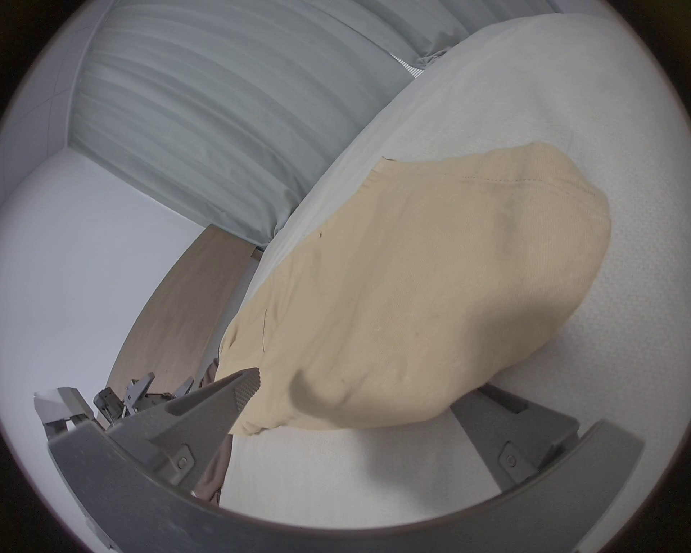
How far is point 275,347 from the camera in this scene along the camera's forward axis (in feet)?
0.52

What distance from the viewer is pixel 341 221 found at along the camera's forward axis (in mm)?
216

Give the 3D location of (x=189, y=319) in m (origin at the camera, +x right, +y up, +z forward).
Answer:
(-0.802, -0.218, 0.777)

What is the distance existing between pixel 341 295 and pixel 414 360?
3.20 inches

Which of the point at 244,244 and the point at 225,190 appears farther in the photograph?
the point at 244,244

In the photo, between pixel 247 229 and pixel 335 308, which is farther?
pixel 247 229

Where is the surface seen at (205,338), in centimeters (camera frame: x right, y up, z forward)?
(-70.7, -31.0, 78.8)

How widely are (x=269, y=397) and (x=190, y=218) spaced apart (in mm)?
1540

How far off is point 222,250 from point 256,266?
0.26 meters

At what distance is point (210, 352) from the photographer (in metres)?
0.77

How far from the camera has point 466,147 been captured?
4.62 inches

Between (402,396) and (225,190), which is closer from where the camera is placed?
(402,396)

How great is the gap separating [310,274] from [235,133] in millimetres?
1151

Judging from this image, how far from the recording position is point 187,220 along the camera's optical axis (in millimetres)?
1089

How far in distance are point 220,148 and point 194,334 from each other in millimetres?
1041

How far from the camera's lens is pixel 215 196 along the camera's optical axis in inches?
41.37

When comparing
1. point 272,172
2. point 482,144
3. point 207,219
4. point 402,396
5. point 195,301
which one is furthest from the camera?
point 207,219

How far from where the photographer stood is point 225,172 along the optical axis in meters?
0.94

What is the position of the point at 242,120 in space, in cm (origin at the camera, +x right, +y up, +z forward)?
(-54.6, 83.9, 73.5)

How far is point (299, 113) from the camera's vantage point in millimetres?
746

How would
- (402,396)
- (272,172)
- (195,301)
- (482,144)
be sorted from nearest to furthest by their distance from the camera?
(402,396)
(482,144)
(195,301)
(272,172)

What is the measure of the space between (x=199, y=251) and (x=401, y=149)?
127.6cm

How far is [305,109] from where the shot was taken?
0.73 metres
